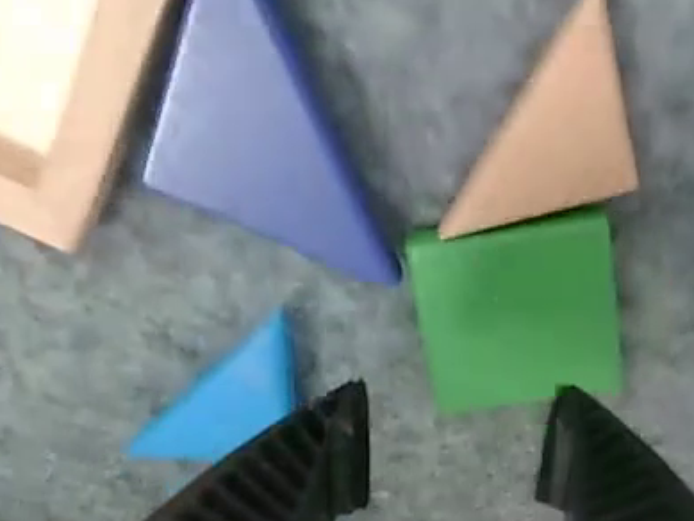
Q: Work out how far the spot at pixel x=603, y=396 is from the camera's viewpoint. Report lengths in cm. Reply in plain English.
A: The spot at pixel x=603, y=396 lies at roughly 15.8 cm from the camera.
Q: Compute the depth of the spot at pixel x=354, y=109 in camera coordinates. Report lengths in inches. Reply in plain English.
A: The estimated depth of the spot at pixel x=354, y=109 from the camera is 5.5 in.
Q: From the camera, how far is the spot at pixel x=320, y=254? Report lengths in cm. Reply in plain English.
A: In camera coordinates, the spot at pixel x=320, y=254 has a depth of 14.2 cm.
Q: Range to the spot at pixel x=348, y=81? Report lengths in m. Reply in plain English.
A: The camera sees the spot at pixel x=348, y=81 at a depth of 0.137 m.
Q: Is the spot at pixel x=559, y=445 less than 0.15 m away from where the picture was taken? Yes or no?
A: yes
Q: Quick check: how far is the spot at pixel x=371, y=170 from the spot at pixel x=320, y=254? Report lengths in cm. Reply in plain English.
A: The actual distance between the spot at pixel x=371, y=170 and the spot at pixel x=320, y=254 is close to 1.7 cm.
